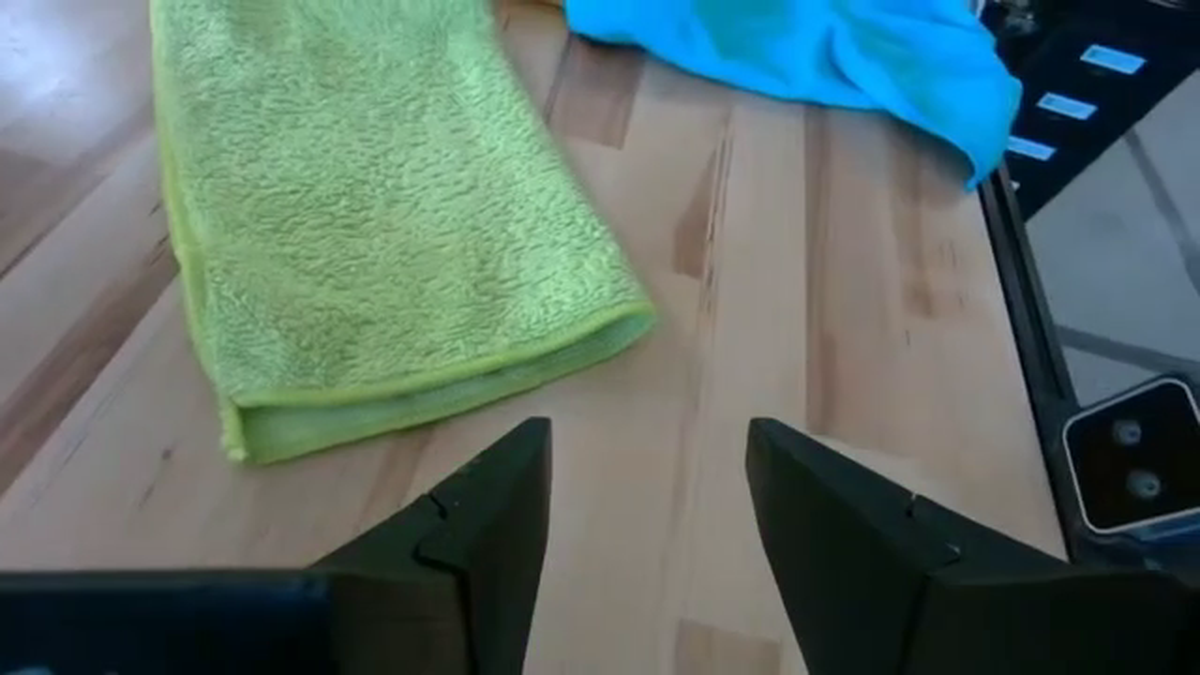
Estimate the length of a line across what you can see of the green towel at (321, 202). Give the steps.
True span ~ 14.1 cm
Opposite edges: (173, 242), (552, 142)
Apparent span = sqrt((552 - 173)**2 + (242 - 142)**2) = 392 px
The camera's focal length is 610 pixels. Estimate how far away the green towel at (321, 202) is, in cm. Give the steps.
Distance = focal length * true span / apparent span = 610 * 14.1 / 392 = 21.9 cm
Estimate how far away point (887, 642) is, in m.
0.065
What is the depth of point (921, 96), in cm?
31.7
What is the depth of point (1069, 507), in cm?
20.8
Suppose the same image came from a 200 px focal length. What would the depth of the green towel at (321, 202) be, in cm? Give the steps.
Distance = focal length * true span / apparent span = 200 * 14.1 / 392 = 7.2 cm
